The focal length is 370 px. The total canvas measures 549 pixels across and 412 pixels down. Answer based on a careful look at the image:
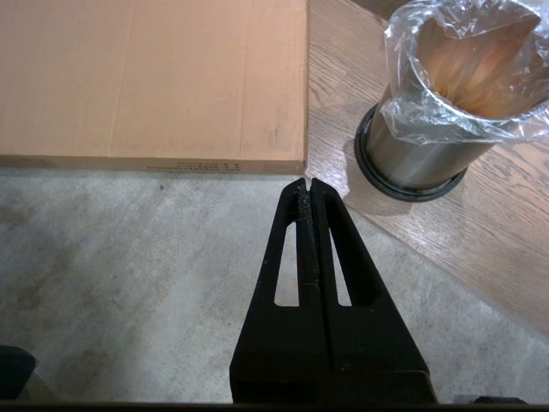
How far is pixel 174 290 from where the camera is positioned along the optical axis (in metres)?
0.707

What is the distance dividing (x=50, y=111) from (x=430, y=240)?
787 mm

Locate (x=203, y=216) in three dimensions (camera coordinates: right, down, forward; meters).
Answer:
(-0.141, 0.021, 0.746)

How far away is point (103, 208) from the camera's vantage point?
757 millimetres

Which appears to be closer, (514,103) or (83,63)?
(514,103)

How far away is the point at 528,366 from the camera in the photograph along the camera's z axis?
651mm

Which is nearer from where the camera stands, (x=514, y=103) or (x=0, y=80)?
(x=514, y=103)

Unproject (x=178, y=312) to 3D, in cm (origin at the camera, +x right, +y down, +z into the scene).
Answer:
(-18.1, 20.0, 69.6)

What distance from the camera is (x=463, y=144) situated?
506 mm

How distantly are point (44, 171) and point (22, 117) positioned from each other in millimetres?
115

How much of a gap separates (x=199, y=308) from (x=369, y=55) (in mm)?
665

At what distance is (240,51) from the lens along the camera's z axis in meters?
0.767

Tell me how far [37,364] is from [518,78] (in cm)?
93.0

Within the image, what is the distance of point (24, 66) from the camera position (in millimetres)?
760

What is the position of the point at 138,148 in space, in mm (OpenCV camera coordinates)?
(-258, -108, 705)

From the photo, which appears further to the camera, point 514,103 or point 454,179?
point 454,179

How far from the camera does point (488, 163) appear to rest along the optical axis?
765 millimetres

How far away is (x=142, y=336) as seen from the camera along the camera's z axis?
68.8cm

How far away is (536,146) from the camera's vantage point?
0.767 meters

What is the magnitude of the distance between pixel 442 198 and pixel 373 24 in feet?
1.463

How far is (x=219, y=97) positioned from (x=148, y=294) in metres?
0.405
